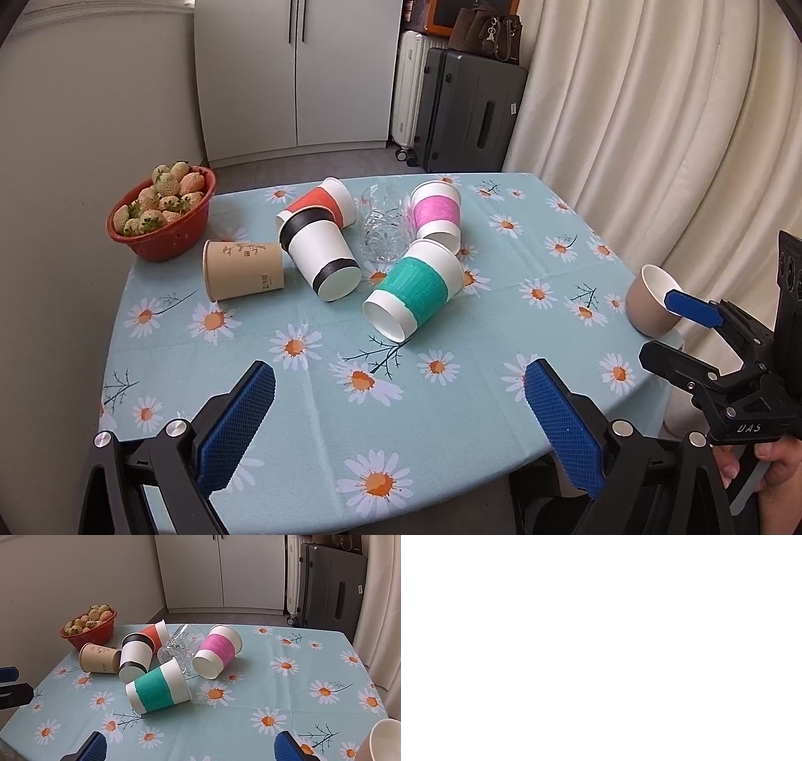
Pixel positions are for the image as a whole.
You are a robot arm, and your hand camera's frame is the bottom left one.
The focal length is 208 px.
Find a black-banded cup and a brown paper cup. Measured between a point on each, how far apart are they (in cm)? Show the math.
Black-banded cup: at (136, 657), depth: about 38.4 cm
Brown paper cup: at (100, 663), depth: about 41.8 cm
Gap across the image: about 9.0 cm
Depth gap = 41.8 - 38.4 = 3.4 cm
Distance = sqrt(gap across the image^2 + depth gap^2) = sqrt(9.0^2 + 3.4^2) = 9.6 cm
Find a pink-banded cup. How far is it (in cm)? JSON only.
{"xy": [218, 652], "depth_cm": 36.5}
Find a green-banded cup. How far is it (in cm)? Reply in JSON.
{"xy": [159, 691], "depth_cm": 30.9}
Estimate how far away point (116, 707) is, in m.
0.364
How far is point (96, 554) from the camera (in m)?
0.908
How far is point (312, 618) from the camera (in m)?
1.012
